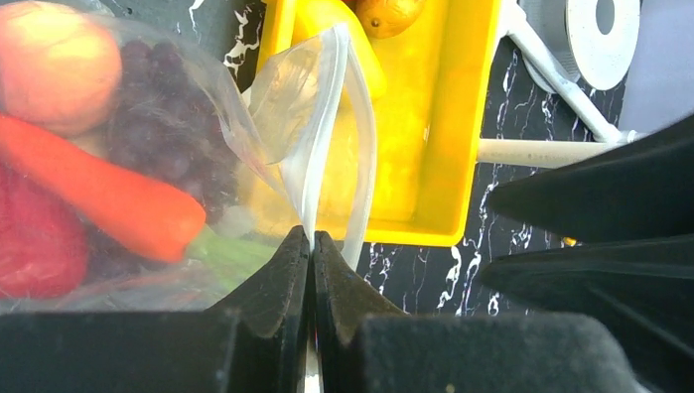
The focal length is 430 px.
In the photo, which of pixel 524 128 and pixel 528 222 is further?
pixel 524 128

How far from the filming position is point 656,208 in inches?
7.55

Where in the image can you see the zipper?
(330, 88)

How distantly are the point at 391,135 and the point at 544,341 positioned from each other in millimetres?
437

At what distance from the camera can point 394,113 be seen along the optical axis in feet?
1.515

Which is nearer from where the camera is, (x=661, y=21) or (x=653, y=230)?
(x=653, y=230)

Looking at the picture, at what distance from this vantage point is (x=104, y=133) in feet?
0.858

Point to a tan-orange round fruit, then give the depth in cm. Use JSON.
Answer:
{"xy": [53, 63], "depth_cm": 23.8}

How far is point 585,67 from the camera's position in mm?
566

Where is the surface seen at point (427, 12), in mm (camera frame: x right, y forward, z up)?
(87, 471, 202)

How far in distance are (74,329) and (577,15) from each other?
25.08 inches

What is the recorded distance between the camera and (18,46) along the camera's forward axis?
0.751ft

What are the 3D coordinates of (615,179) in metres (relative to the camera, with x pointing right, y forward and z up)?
(0.114, 0.189, 0.008)

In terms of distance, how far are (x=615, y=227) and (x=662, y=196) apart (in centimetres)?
2.3

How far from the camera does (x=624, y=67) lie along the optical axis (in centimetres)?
63.1

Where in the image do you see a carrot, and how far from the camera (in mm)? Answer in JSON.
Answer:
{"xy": [92, 191], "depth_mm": 250}

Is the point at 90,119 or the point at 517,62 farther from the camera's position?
the point at 517,62

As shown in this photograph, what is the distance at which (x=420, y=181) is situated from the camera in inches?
19.30

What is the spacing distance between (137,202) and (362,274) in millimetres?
265

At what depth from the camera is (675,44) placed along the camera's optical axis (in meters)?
0.797
